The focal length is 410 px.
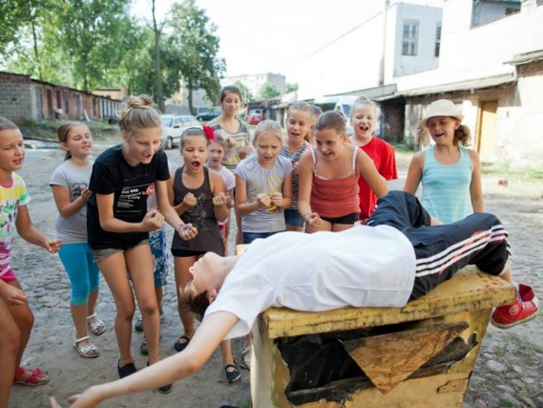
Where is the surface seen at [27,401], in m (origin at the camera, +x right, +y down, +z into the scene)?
(-1.54, 1.25, 2.54)

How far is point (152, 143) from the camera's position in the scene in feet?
8.19

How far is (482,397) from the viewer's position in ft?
8.69

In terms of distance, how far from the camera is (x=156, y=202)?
3013mm

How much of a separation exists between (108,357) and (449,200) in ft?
9.15

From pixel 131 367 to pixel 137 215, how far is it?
40.5 inches

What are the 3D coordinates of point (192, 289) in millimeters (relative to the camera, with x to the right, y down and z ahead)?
(-408, 437, 2083)

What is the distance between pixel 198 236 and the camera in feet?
9.86

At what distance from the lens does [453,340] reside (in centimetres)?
202

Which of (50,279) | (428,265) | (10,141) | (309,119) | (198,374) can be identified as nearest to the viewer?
(428,265)

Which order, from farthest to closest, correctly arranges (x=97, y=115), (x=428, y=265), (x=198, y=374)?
(x=97, y=115) → (x=198, y=374) → (x=428, y=265)

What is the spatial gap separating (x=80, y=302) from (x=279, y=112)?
39.2m

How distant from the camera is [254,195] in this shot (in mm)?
3256

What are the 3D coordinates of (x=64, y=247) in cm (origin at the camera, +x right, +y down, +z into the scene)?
(-149, 32, 290)

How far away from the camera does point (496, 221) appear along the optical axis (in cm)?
229

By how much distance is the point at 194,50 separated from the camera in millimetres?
40617

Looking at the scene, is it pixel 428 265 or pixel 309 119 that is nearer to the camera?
pixel 428 265

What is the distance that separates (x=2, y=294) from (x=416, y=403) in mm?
2188

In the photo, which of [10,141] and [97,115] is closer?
[10,141]

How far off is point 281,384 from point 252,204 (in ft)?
4.90

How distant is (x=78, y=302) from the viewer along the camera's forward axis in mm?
2958

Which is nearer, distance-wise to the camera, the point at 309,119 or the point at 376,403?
the point at 376,403

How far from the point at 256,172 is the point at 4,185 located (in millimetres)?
1704
